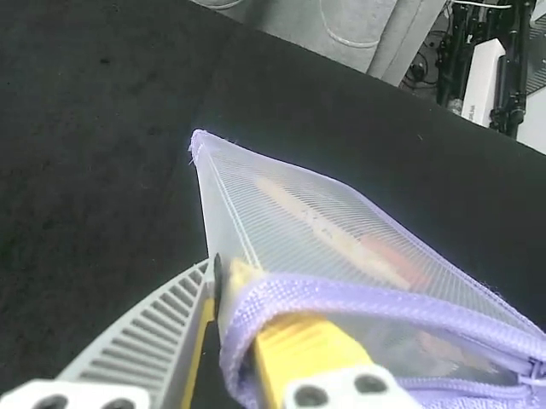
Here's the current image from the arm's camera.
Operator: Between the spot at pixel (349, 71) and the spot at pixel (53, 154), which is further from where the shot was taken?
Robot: The spot at pixel (349, 71), I'd say.
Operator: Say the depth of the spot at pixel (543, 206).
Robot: I'd estimate 37.0 cm.
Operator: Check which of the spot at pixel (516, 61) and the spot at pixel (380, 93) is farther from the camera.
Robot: The spot at pixel (516, 61) is farther.
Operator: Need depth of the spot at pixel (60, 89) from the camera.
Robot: Its depth is about 30.5 cm.
